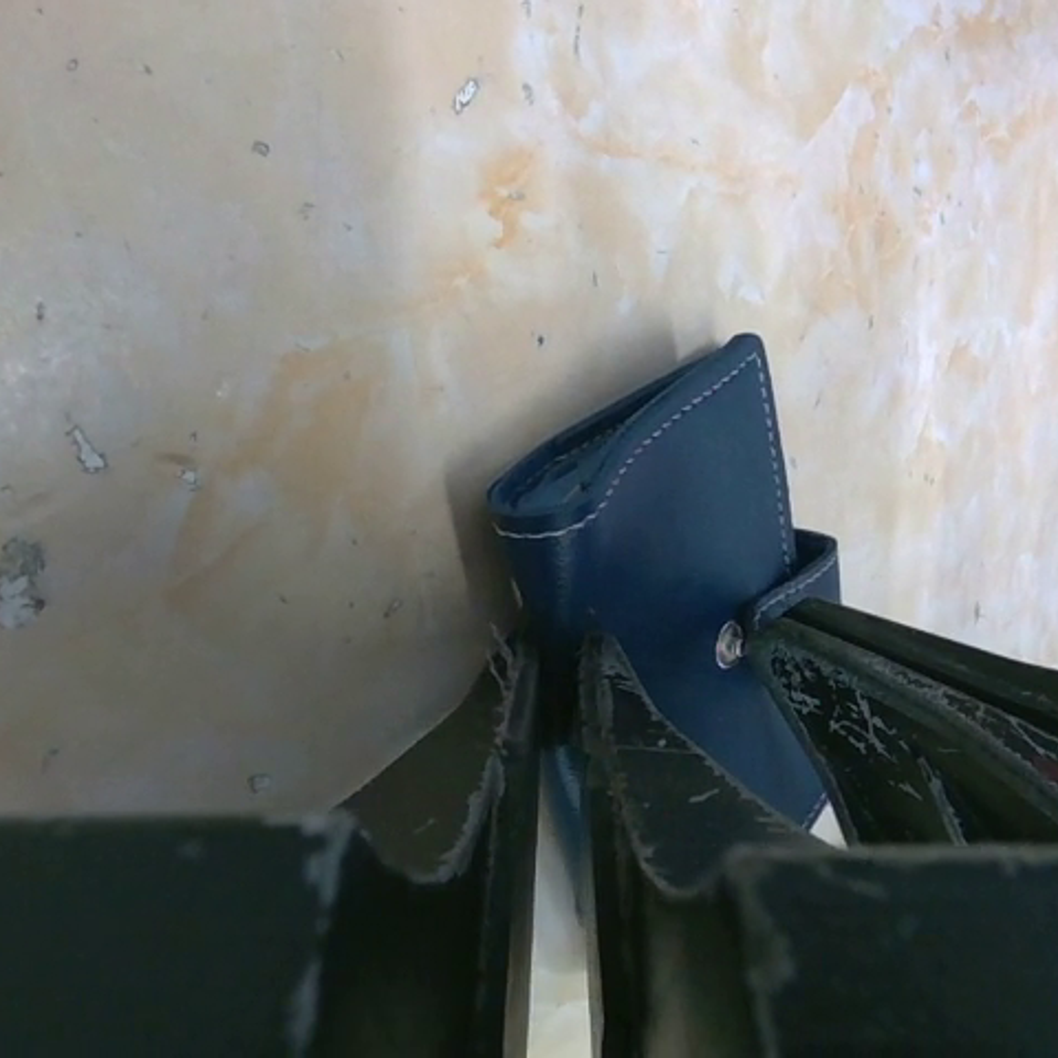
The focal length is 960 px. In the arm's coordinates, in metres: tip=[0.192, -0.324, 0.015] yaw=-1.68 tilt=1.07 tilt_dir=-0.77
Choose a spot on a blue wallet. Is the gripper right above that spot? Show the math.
Blue wallet: at (660, 556)
Spot straight below the gripper: (520, 646)
Error right in the image ≈ 0.016 m
Error up in the image ≈ 0.014 m
Image right, in the arm's axes = (cos(yaw), sin(yaw)) = (cos(-1.68), sin(-1.68)) = (-0.109, -0.994)
Image up, in the arm's axes = (-sin(yaw), cos(yaw)) = (0.994, -0.109)
Move = error right × image right + error up × image up = 0.016 × (-0.109, -0.994) + 0.014 × (0.994, -0.109) = (0.012, -0.017) m
New position = tip + move = (0.192, -0.324) + (0.012, -0.017) = (0.204, -0.341) m
Length of the move = √(0.012² + (-0.017)²) = 0.021 m
Lined up (within 0.02 m)? 0.021 ≥ 0.02, so no
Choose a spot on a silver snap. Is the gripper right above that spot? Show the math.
Silver snap: at (730, 644)
Spot straight below the gripper: (520, 646)
Error right in the image ≈ 0.040 m
Error up in the image ≈ -0.005 m
Image right, in the arm's axes = (cos(yaw), sin(yaw)) = (cos(-1.68), sin(-1.68)) = (-0.109, -0.994)
Image up, in the arm's axes = (-sin(yaw), cos(yaw)) = (0.994, -0.109)
Move = error right × image right + error up × image up = 0.040 × (-0.109, -0.994) + (-0.005) × (0.994, -0.109) = (-0.009, -0.039) m
New position = tip + move = (0.192, -0.324) + (-0.009, -0.039) = (0.183, -0.363) m
Length of the move = √((-0.009)² + (-0.039)²) = 0.040 m
Lined up (within 0.02 m)? 0.040 ≥ 0.02, so no
